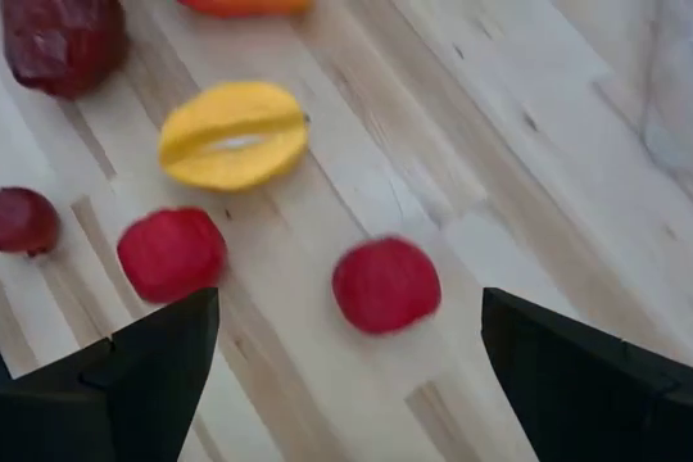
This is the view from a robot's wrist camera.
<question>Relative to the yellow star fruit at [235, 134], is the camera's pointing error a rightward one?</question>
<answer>Yes.</answer>
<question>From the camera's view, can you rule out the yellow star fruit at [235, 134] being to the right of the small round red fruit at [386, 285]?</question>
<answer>Yes.</answer>
